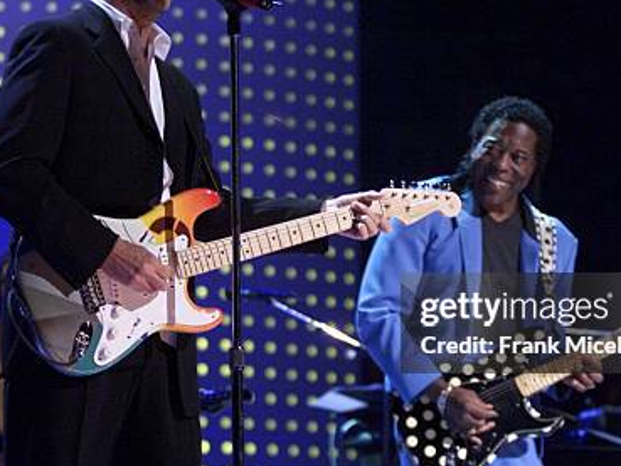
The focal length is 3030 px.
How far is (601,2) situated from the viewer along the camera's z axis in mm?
15820

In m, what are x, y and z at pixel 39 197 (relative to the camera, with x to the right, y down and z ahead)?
(-0.62, -0.08, 6.89)

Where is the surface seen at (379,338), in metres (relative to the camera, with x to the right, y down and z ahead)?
(0.23, 0.35, 9.93)

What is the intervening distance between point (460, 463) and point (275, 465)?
6.78 metres

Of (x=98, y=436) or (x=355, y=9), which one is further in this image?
(x=355, y=9)

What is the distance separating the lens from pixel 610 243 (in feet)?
51.4

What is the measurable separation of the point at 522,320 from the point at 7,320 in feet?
9.97

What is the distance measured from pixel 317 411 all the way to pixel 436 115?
1.94m

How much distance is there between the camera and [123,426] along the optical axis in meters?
7.05

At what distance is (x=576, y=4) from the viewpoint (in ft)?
52.0

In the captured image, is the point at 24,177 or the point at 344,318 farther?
the point at 344,318

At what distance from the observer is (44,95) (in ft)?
23.3

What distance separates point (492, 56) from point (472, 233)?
228 inches

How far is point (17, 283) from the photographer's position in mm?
7149

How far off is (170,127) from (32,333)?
80 cm

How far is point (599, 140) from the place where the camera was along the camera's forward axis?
15709mm

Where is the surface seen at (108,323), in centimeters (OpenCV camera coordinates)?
(-47, 21, 709)

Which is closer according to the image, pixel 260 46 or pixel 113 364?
pixel 113 364

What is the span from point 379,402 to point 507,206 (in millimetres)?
3927

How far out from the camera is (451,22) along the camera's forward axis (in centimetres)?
1583

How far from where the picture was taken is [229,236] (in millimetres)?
7844
